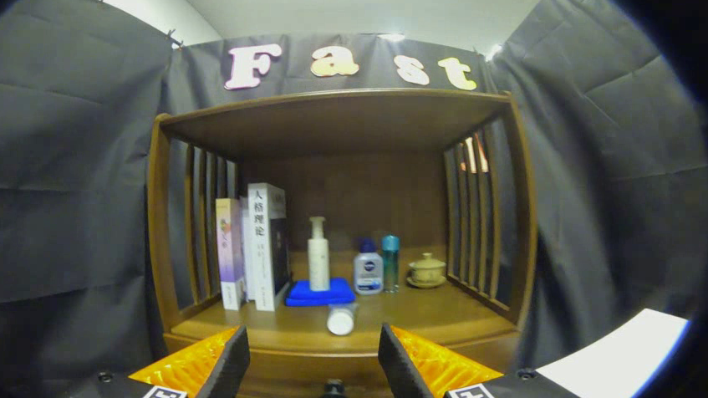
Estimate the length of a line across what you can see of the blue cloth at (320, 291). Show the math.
Actual size ≈ 12.7 cm
Edges: (289, 294), (351, 290)
Apparent size = √((351 - 289)² + (294 - 290)²) = 62 px
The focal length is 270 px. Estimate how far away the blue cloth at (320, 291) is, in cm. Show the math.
Depth = focal length × actual size / apparent size = 270 × 12.7 / 62 = 55.3 cm
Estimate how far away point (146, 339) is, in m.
0.747
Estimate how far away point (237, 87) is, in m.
1.125
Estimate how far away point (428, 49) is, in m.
1.153
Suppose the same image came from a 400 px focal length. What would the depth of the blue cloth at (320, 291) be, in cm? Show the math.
Depth = focal length × actual size / apparent size = 400 × 12.7 / 62 = 81.9 cm
